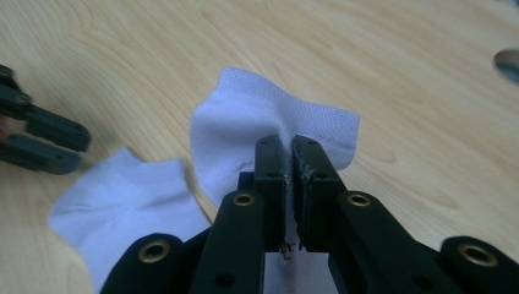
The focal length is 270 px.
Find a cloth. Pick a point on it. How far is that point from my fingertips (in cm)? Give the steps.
Where the fingertips would meet: pixel (280, 162), depth ≈ 11.2 cm
Cloth: pixel (130, 201), depth ≈ 19.2 cm
Forward = object depth - fingertip depth = 19.2 - 11.2 = 8.0 cm
Right of the fingertips ≈ -10.2 cm
Down from the fingertips ≈ 3.3 cm
Total distance = √(forward² + right² + down²) = √(8.0² + (-10.2)² + 3.3²) = 13.4 cm
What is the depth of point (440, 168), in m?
0.200
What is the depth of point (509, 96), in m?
0.230
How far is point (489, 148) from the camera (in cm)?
20.6
